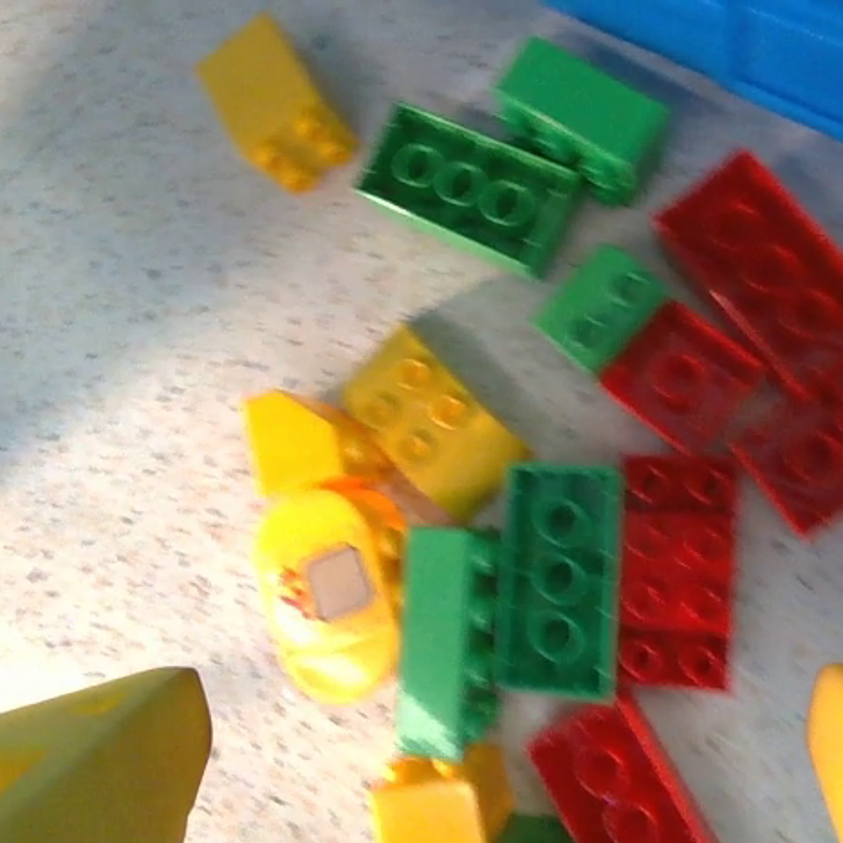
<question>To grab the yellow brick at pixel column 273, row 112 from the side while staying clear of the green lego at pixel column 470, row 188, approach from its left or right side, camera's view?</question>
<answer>left</answer>
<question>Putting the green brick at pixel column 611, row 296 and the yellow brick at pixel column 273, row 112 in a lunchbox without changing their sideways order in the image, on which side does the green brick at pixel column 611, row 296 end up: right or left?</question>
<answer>right</answer>
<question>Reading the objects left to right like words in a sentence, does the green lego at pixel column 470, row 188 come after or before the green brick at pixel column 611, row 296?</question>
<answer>before</answer>
